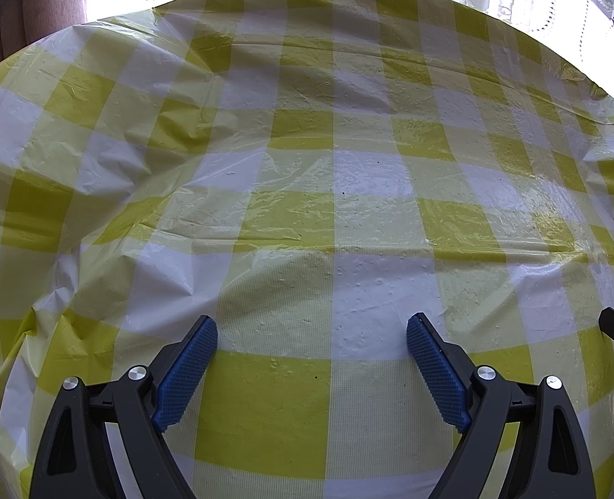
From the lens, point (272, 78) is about 23.2 cm away.
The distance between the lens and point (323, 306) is 12.8 cm.
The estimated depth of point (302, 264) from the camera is 13.9 cm.
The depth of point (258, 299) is 12.9 cm.
